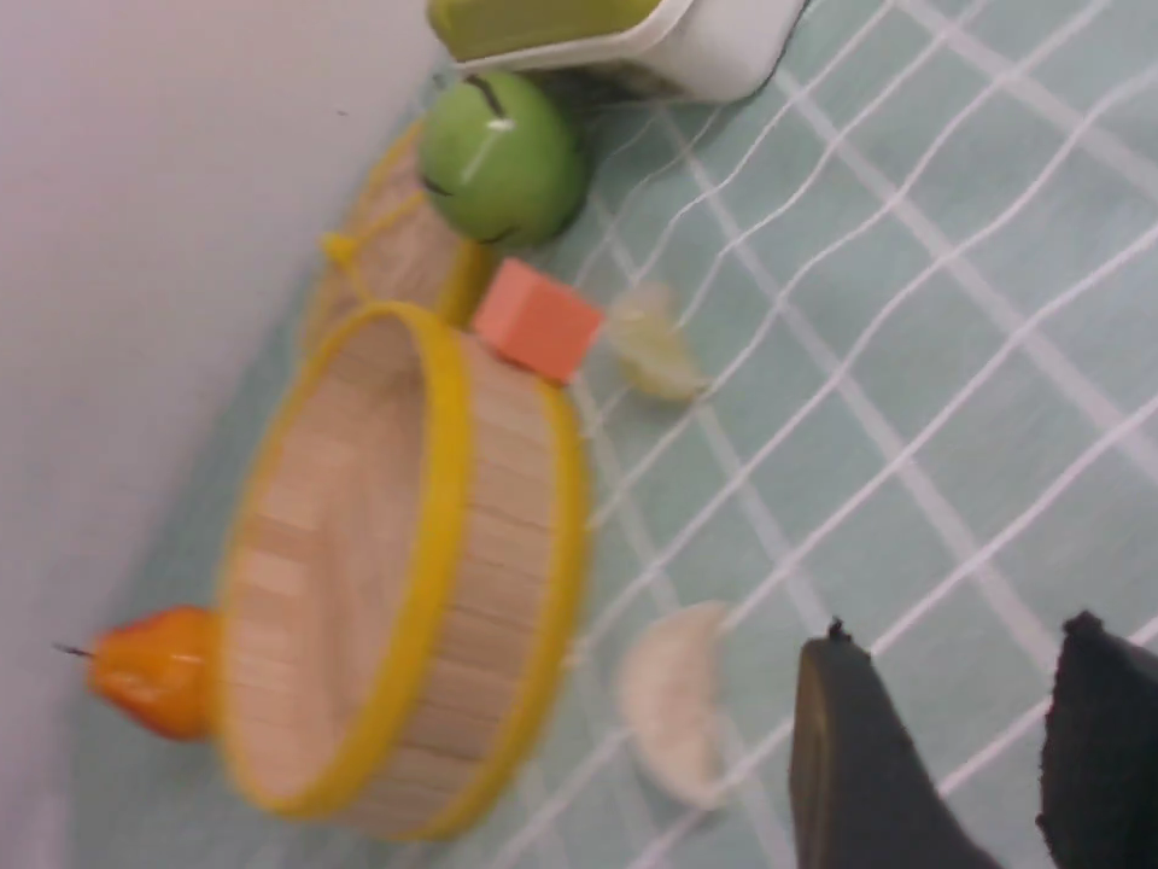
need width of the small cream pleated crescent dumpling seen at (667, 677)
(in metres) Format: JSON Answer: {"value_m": 0.029}
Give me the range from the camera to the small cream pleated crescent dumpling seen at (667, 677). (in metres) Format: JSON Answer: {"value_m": 0.326}
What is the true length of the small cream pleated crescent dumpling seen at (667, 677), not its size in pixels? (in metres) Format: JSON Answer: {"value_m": 0.051}
